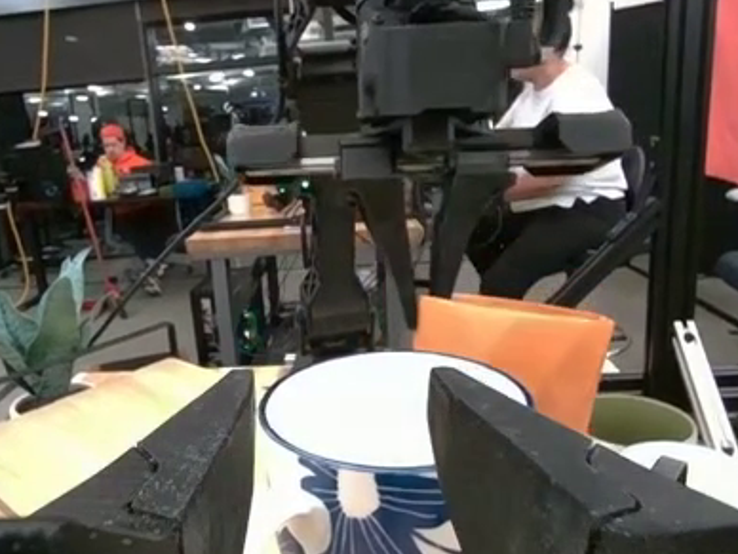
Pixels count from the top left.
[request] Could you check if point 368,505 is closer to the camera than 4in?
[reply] no
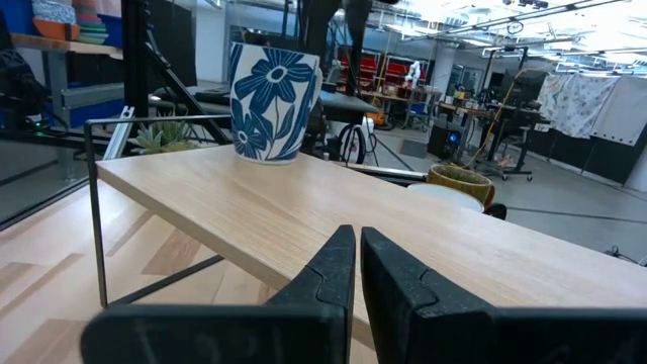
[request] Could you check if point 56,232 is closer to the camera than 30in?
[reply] yes
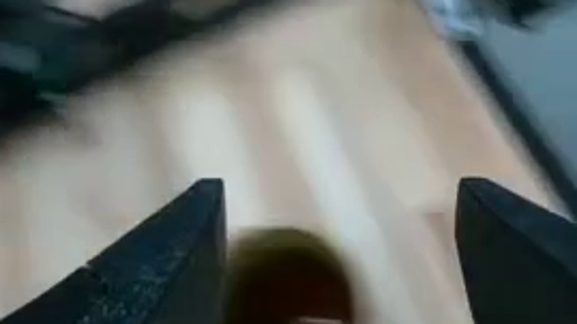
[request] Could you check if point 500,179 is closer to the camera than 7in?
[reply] no
